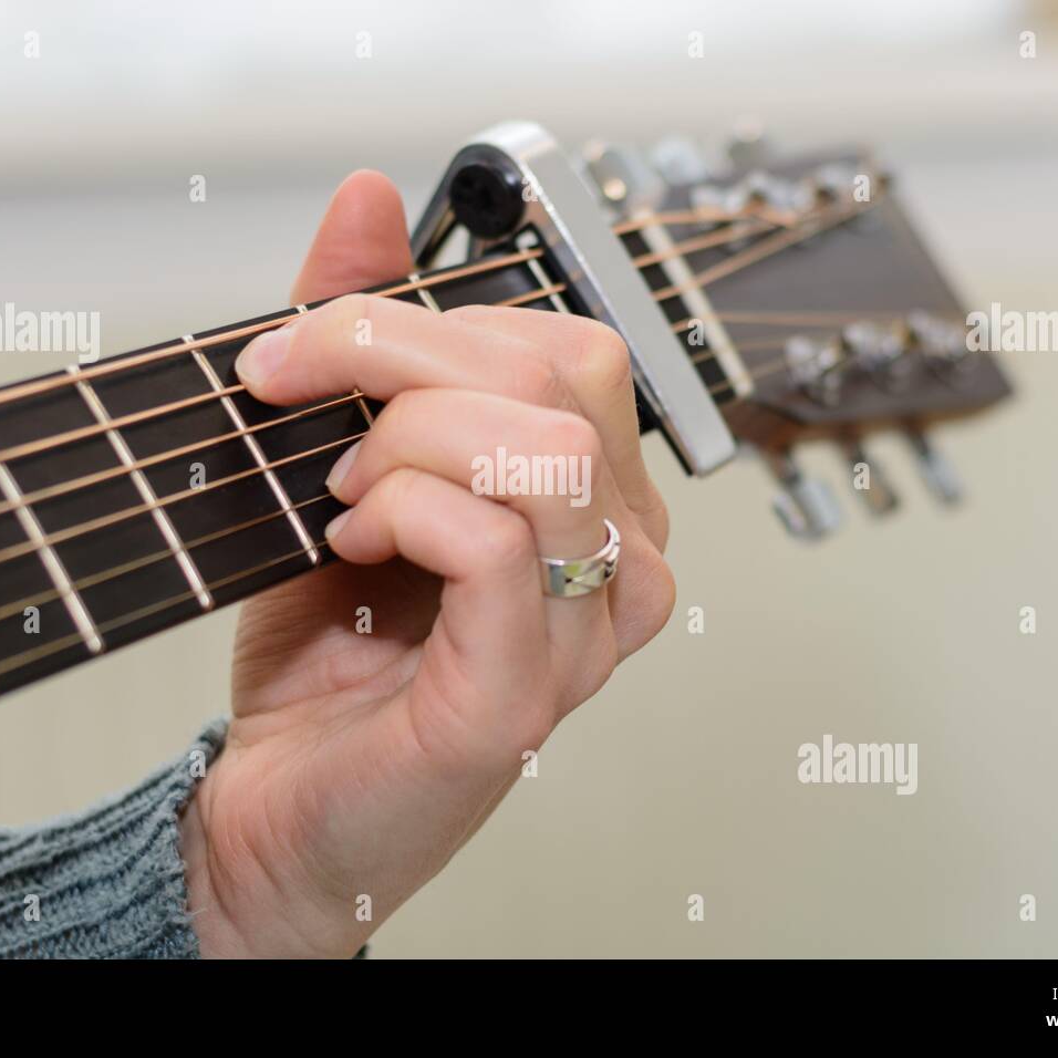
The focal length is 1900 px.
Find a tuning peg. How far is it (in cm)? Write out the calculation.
Location: (802, 499)
Edge pixels: (770, 453), (825, 536)
Span in pixels = sqrt((825 - 770)^2 + (536 - 453)^2) = 100 px
True span: about 2.3 cm
Distance from the camera = focal length * true span / span in pixels = 1900 * 2.3 / 100 = 43.7 cm
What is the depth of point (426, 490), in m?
0.326
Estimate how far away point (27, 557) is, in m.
0.312
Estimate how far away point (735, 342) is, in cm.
42.3
